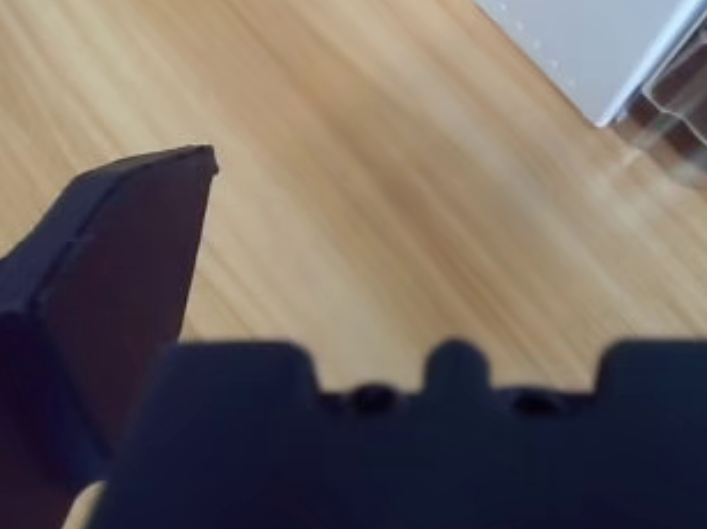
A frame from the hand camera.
Input: Which has the larger distance to the camera, point column 611, row 28 or point column 424, row 267?
Output: point column 424, row 267
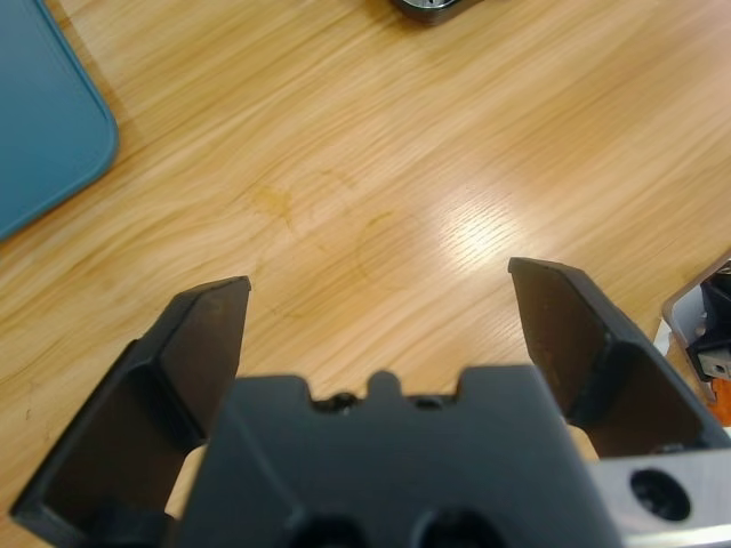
Input: Which has the larger distance to the camera, point column 161, row 83 or point column 607, row 150?
Output: point column 607, row 150
